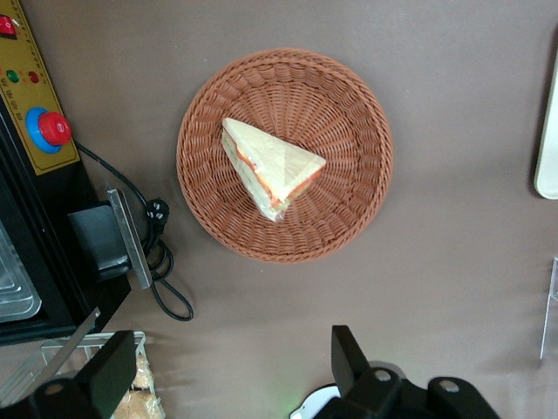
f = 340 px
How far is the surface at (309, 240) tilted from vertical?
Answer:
Around 40 deg
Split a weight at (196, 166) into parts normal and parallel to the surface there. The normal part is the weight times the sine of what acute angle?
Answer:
Around 28 deg
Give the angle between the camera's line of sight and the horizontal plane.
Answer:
Around 71 deg
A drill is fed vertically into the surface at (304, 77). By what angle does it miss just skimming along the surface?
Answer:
Around 27 deg
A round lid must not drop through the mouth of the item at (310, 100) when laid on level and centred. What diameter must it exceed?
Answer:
Around 0.275 metres
